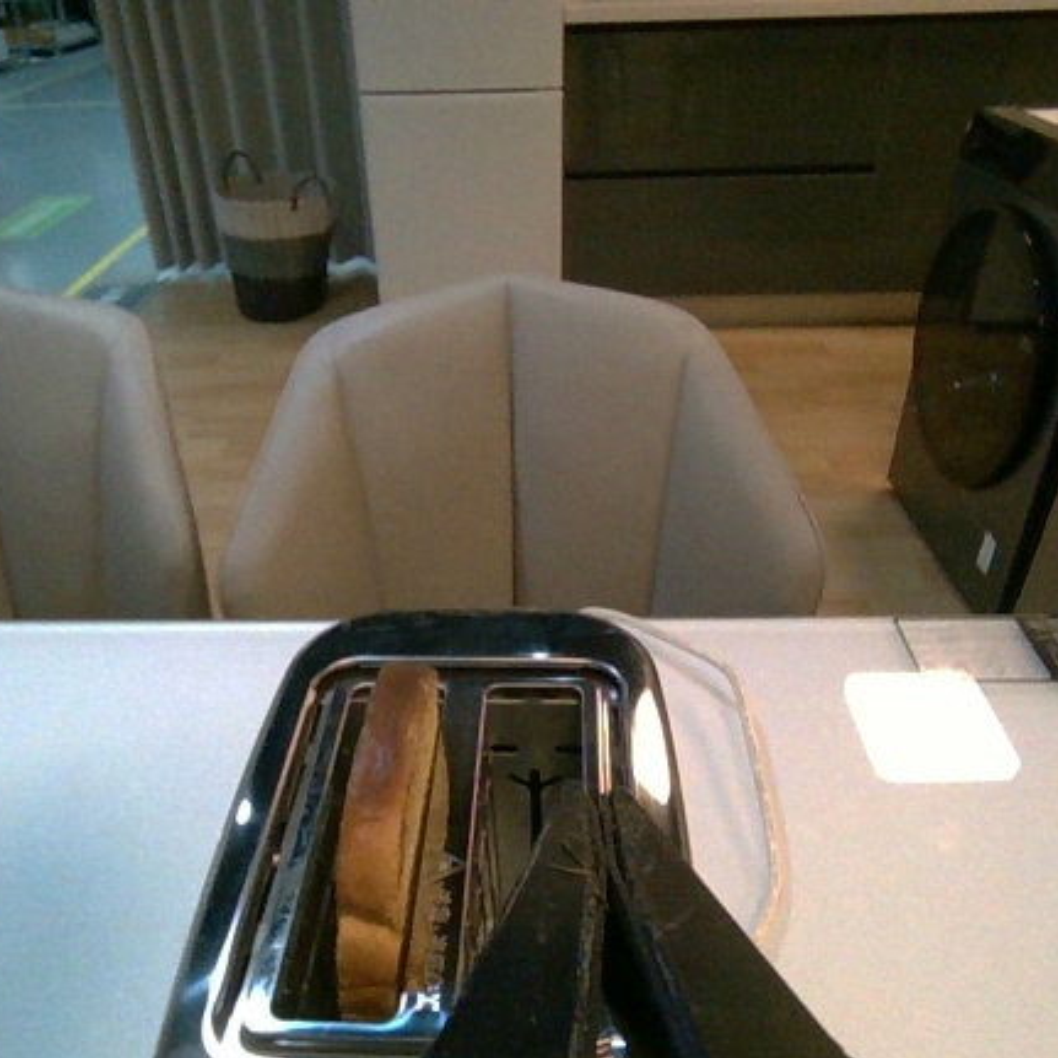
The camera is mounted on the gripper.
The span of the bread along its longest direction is 11.5 cm.
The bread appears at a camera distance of 30.3 cm.
